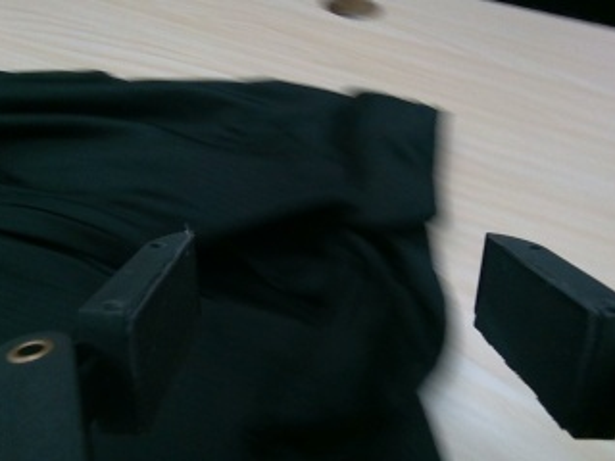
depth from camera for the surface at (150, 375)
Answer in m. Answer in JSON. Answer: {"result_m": 0.072}
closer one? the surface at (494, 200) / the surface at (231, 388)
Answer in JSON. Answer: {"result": "surface at (231, 388)"}
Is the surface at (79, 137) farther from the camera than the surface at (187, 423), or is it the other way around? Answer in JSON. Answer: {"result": "surface at (79, 137)"}
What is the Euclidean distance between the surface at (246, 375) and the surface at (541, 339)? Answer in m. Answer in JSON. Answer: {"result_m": 0.119}
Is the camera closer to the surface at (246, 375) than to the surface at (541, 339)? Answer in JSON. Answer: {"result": false}
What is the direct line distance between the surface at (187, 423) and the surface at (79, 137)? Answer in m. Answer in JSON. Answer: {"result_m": 0.185}
